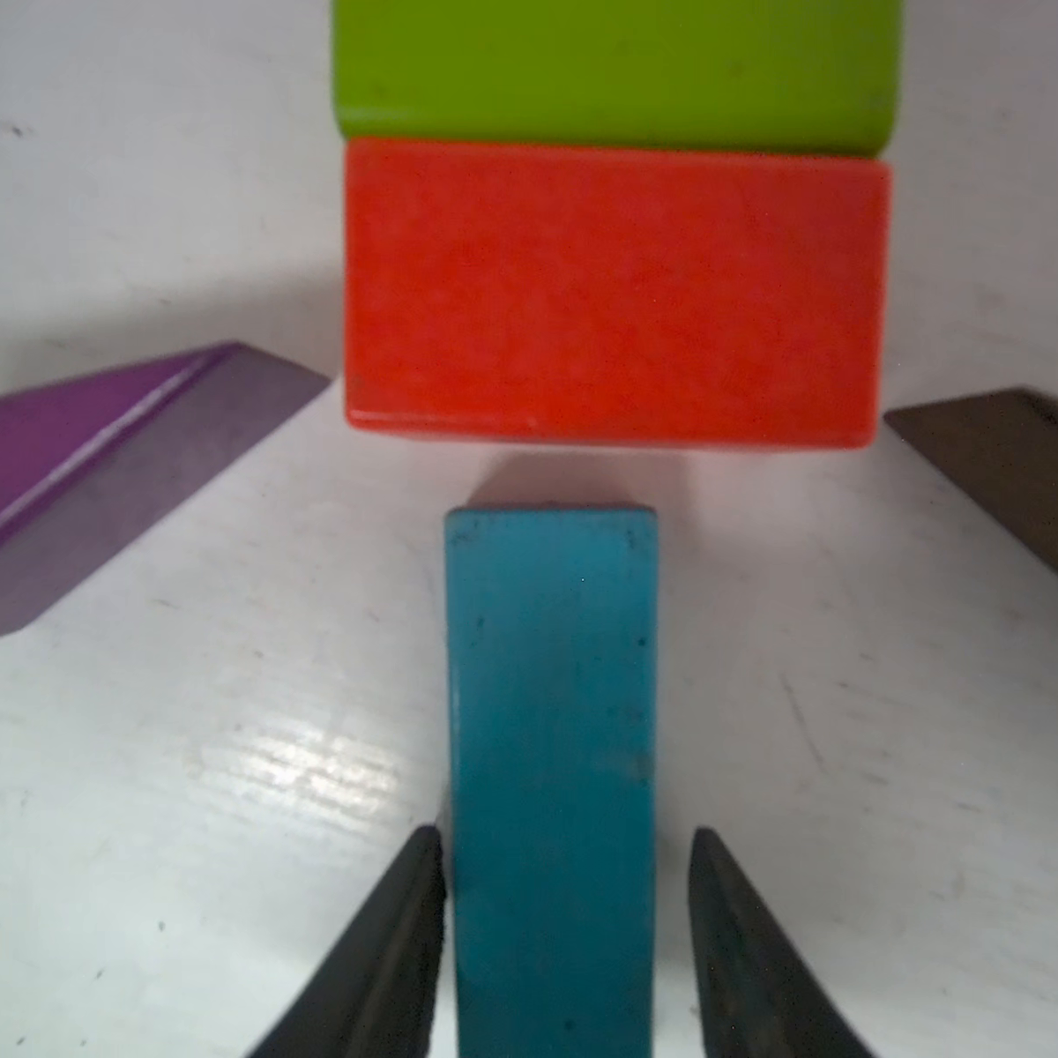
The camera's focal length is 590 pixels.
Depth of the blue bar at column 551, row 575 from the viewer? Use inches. Somewhere near 3.2 in.
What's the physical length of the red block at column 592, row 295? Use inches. About 2.3 in, I think.
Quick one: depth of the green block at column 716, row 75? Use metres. Close to 0.064 m.
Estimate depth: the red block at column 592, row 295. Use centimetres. 6.6 cm, roughly.
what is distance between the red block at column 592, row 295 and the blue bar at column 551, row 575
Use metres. roughly 0.034 m
